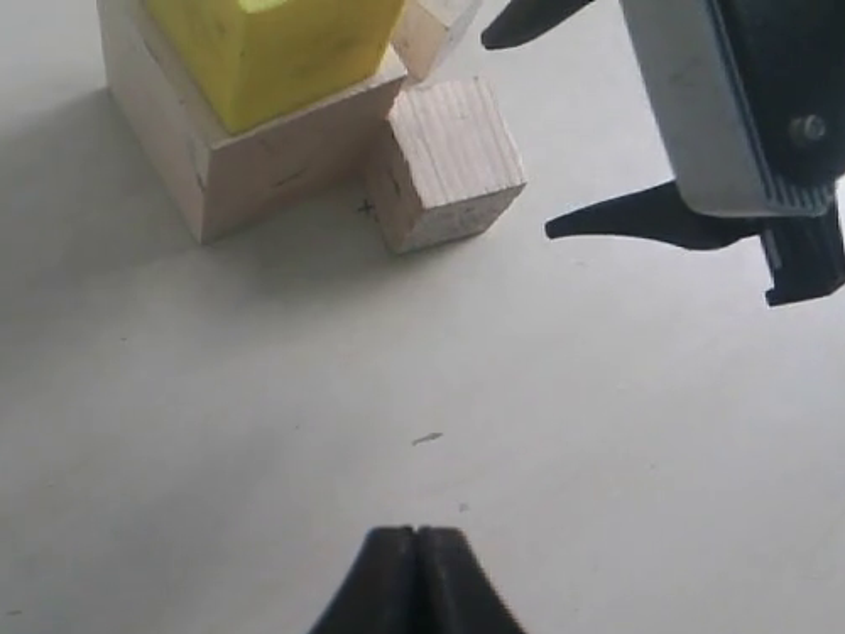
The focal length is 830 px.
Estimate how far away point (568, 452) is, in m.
0.365
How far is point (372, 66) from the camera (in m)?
0.286
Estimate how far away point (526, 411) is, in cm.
36.4
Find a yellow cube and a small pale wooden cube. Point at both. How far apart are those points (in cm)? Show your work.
Yellow cube: at (266, 58), depth ≈ 24.4 cm
Small pale wooden cube: at (445, 173), depth ≈ 32.7 cm
Difference across the image ≈ 5.7 cm
Depth difference = 32.7 − 24.4 = 8.3 cm
Total distance = √(difference across the image² + depth difference²) = √(5.7² + 8.3²) = 10.1 cm
